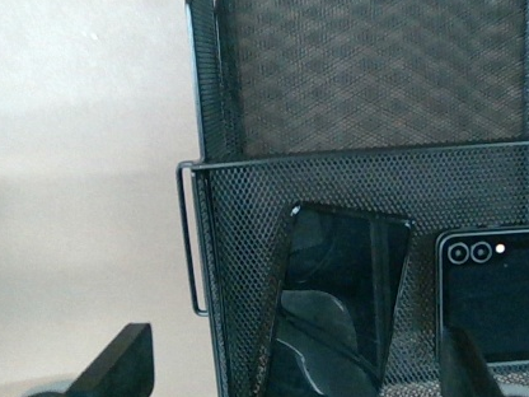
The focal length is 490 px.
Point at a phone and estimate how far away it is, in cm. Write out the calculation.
Position in the image: (346, 260)
Edges: (274, 327), (388, 345)
Size in pixels = √((388 - 274)² + (345 - 327)²) = 115 px
Real size ≈ 6.7 cm
Distance = focal length · real size / size in pixels = 490 · 6.7 / 115 = 28.5 cm
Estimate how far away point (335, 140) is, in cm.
40.4
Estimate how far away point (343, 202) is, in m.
0.292
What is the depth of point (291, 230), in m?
0.279
